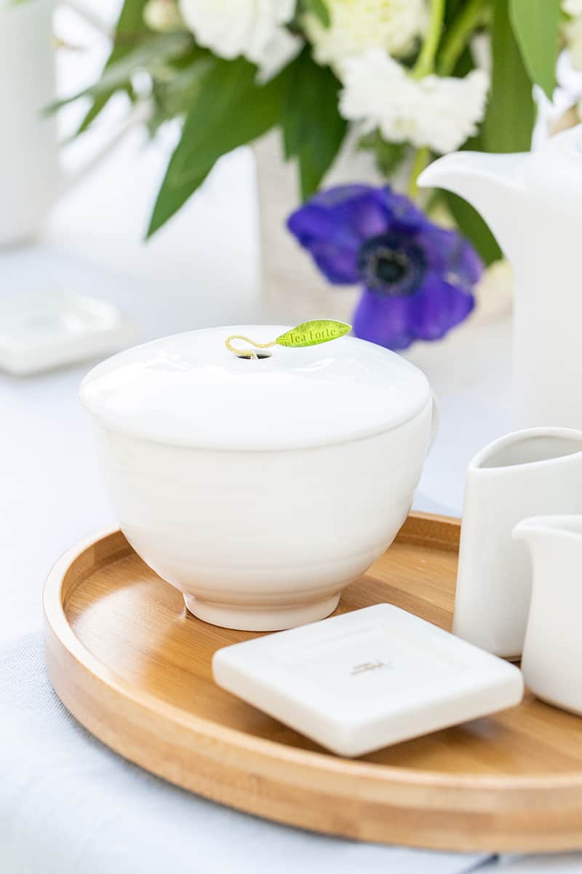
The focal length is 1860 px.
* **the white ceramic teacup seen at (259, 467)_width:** 10.4 centimeters
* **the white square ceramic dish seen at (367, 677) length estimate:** 9.4 centimeters
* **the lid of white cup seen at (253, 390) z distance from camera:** 60.1 centimeters
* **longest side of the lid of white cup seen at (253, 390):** 11.3 centimeters
